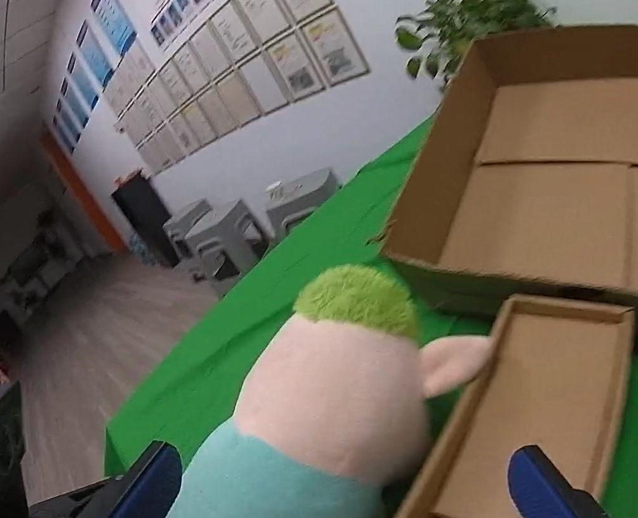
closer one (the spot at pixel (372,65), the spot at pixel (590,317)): The spot at pixel (590,317).
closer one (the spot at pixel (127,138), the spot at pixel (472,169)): The spot at pixel (472,169).
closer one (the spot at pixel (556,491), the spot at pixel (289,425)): The spot at pixel (556,491).
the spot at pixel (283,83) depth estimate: 1843 millimetres.
